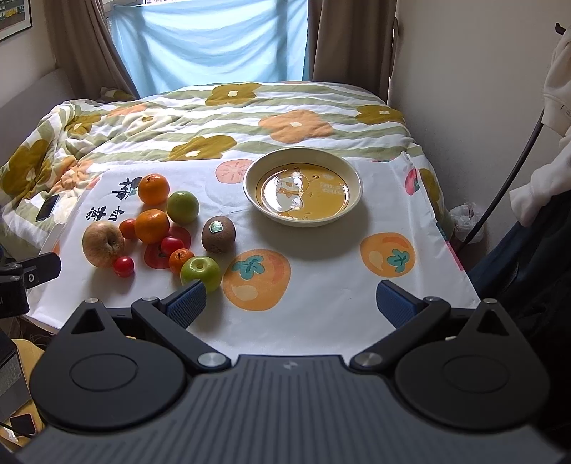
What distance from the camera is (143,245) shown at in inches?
15.18

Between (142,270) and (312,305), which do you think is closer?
(312,305)

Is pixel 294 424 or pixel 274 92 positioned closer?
pixel 294 424

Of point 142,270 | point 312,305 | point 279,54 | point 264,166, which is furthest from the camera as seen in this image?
point 279,54

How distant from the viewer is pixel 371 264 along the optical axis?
368mm

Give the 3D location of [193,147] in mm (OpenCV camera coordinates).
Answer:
(-345, -259, 902)

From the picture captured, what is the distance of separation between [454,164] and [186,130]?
1.13 metres

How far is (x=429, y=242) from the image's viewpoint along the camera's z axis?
1.122 ft

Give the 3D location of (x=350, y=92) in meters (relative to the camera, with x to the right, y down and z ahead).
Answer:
(0.327, -0.671, 1.275)

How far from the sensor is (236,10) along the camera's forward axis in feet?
4.06

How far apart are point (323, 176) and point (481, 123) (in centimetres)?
70.5

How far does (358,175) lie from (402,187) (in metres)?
0.10

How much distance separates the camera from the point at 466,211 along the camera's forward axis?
81.1 cm

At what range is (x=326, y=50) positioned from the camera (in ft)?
4.35

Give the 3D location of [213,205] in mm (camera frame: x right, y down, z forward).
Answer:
(-129, -23, 448)

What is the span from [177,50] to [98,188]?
1392 mm

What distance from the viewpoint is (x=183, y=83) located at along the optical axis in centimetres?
153.9

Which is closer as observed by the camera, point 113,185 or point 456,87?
point 113,185

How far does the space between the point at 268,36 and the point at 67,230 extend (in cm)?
157.1

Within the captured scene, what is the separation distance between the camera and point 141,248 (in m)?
0.38

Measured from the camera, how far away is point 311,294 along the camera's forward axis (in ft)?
1.10

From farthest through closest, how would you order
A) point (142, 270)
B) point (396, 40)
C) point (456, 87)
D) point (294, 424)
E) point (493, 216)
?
point (396, 40), point (456, 87), point (493, 216), point (142, 270), point (294, 424)

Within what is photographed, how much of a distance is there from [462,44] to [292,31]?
1.07m
